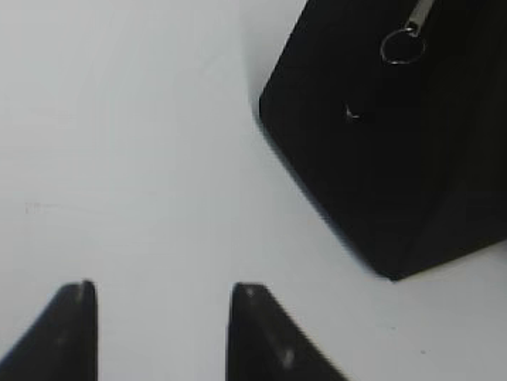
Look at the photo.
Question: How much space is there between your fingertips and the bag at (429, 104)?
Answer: about 288 millimetres

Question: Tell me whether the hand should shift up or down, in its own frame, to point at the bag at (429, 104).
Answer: down

